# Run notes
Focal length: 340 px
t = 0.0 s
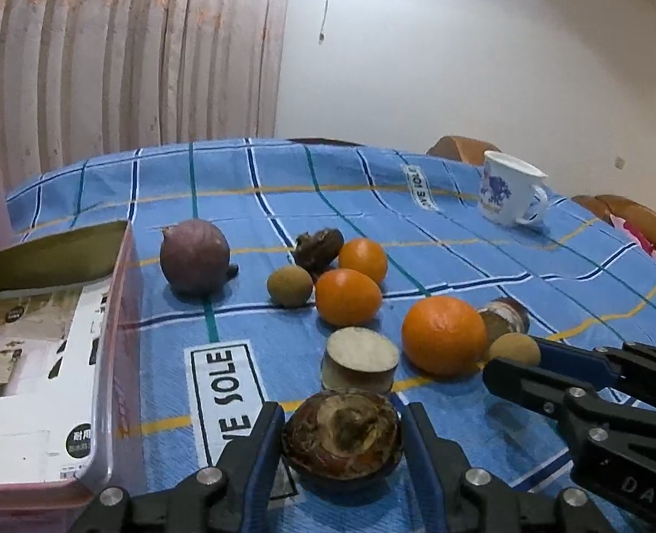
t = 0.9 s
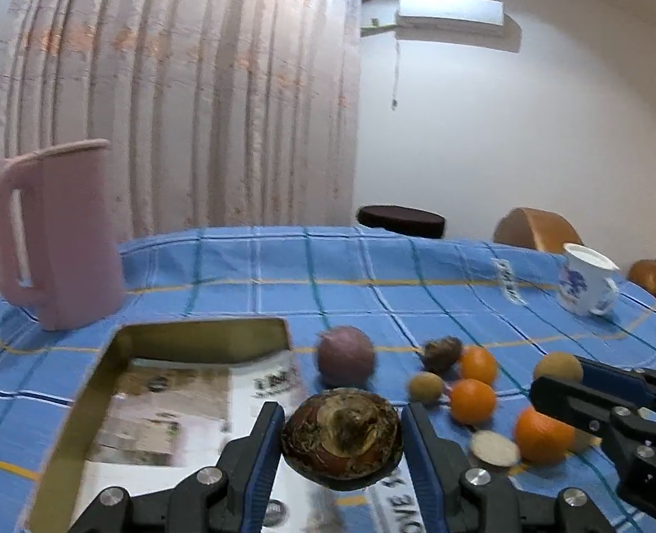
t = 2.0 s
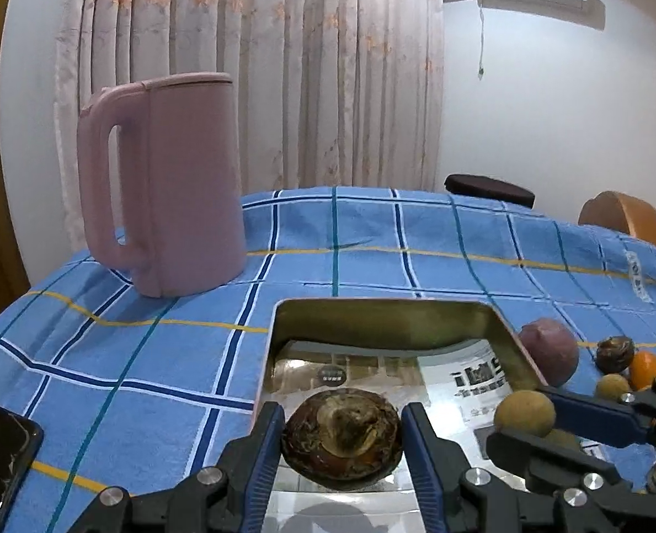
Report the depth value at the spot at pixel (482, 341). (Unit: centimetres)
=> 22cm.
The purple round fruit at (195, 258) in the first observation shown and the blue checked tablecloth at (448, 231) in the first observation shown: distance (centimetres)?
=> 29cm.
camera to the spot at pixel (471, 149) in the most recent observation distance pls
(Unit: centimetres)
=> 241cm.
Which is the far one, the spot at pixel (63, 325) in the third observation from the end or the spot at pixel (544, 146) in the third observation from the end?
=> The spot at pixel (544, 146) in the third observation from the end.
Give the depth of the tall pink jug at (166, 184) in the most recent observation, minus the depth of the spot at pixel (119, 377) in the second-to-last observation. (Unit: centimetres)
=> 4cm.
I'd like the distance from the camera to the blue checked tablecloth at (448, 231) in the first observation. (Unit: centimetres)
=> 38cm.
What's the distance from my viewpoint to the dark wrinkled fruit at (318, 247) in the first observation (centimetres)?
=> 25cm.
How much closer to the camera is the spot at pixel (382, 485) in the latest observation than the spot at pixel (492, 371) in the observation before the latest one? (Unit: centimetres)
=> 11cm.
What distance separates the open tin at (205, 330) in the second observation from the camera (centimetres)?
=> 26cm.
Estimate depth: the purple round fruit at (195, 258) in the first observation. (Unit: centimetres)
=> 20cm.
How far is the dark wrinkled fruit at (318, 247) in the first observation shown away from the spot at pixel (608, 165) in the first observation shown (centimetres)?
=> 319cm.
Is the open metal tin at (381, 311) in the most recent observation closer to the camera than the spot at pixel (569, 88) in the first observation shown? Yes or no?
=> Yes.
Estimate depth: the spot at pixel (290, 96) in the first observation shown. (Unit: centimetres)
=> 246cm.
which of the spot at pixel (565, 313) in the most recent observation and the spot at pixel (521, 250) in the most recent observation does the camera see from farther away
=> The spot at pixel (521, 250) in the most recent observation.
